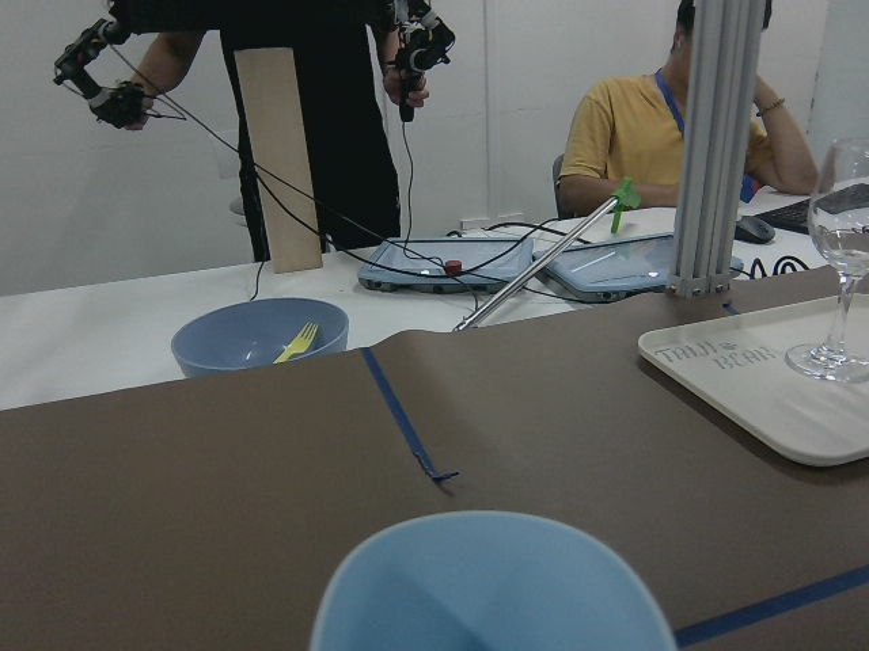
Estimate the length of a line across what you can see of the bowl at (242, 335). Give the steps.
Physical span: about 19.6 cm
Edge pixels: (171, 348), (348, 318)
Apparent span = sqrt((348 - 171)^2 + (348 - 318)^2) = 180 px
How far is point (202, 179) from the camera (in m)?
2.272
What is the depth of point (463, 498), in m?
0.429
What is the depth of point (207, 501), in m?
0.438
